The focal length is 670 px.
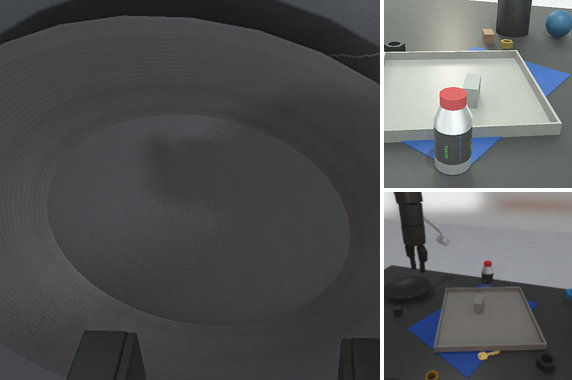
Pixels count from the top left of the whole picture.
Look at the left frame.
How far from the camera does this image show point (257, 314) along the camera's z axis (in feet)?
0.780

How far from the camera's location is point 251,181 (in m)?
0.194

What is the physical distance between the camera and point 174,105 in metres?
0.177

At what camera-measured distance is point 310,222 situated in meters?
0.202

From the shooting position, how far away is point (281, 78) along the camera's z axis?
15.6 centimetres

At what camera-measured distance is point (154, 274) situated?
0.757ft

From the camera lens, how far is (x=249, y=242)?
0.212 metres

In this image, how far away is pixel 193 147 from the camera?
0.189 meters

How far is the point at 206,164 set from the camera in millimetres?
192

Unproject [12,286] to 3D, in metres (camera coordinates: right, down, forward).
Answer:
(-0.059, 0.032, 0.232)
